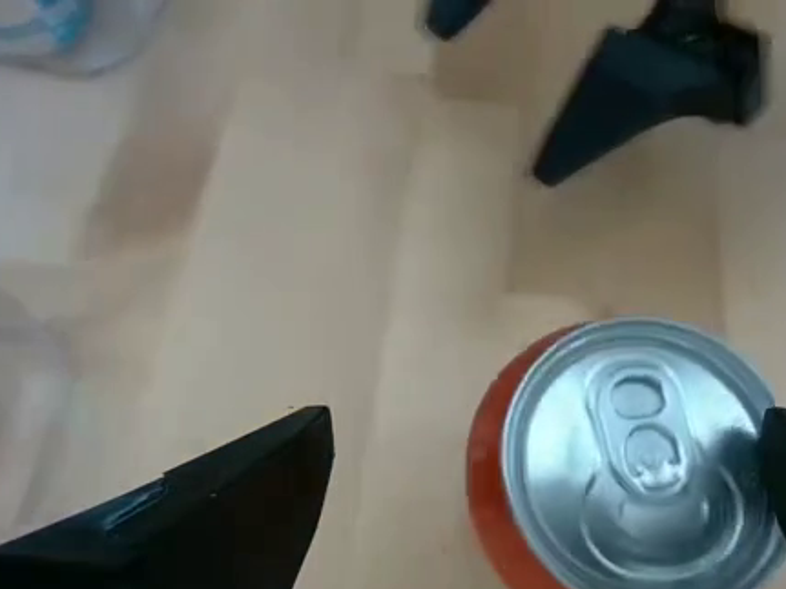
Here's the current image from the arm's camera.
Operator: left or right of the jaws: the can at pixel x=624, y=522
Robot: The can at pixel x=624, y=522? right.
